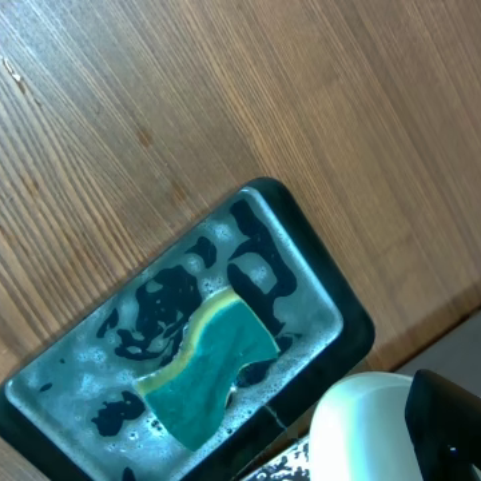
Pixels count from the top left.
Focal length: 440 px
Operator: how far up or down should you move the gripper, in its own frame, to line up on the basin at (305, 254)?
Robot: Down: 0.11 m.
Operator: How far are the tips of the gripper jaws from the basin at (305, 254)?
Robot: 0.30 m.
